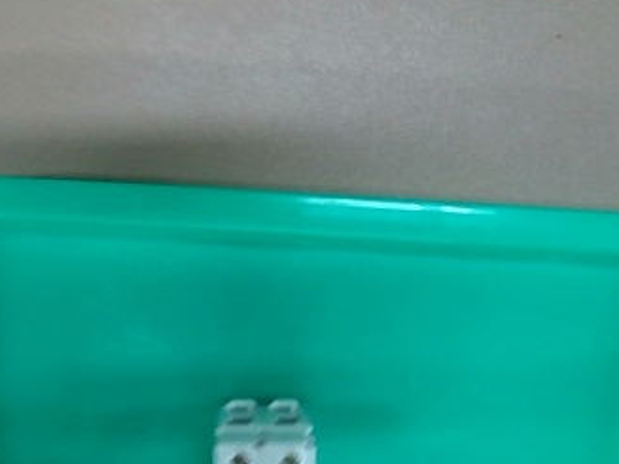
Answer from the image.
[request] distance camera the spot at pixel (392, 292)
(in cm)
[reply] 29.2cm
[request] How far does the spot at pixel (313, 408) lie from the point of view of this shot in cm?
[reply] 29.7cm
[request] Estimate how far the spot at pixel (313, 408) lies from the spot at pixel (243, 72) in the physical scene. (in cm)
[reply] 13.5cm
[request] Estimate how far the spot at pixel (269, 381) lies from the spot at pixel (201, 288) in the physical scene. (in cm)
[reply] 4.7cm
